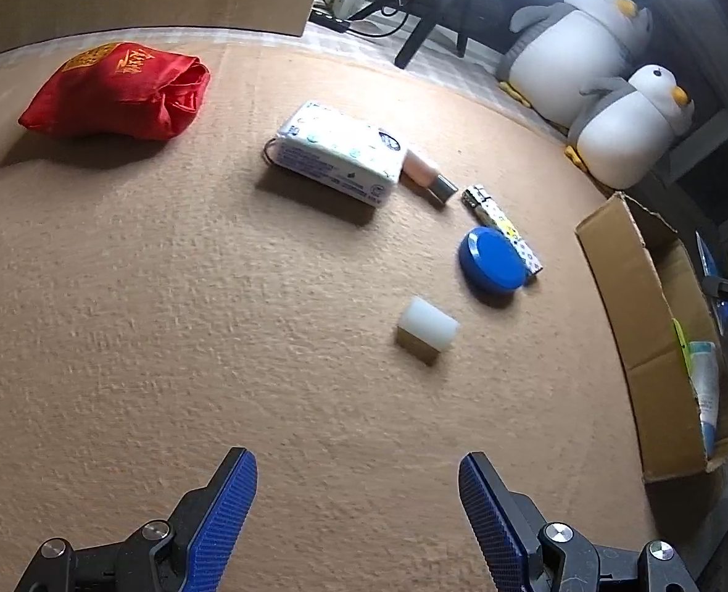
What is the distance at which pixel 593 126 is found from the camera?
0.42 meters

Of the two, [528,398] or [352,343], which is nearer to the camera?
[352,343]

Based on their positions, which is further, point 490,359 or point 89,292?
point 490,359

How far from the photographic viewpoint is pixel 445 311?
0.24 m

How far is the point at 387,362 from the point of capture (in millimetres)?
203

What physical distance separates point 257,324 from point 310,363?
0.03m

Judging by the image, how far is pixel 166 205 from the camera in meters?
0.20

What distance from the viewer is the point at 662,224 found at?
358 mm

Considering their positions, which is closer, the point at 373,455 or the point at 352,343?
the point at 373,455

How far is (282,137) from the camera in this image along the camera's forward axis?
0.22 m

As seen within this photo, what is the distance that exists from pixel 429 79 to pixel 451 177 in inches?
7.88

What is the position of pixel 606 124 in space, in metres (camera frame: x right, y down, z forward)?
(0.329, -0.250, 0.409)

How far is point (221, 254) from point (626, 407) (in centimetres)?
34.1

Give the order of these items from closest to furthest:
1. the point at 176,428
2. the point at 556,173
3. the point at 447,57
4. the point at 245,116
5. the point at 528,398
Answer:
the point at 176,428
the point at 528,398
the point at 245,116
the point at 556,173
the point at 447,57

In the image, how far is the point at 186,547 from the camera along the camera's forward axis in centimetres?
6.0

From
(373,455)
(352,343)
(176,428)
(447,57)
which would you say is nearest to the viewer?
(176,428)

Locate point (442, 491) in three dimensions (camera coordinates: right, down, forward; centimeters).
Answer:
(4.2, 10.1, 17.7)

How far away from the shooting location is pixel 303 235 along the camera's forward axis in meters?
0.22

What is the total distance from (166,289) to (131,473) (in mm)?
92

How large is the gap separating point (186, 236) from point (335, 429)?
0.13 metres

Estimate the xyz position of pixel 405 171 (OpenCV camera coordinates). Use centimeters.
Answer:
(3.2, -9.6, 28.1)

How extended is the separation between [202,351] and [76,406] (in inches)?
2.71

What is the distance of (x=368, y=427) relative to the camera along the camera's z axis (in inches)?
7.12
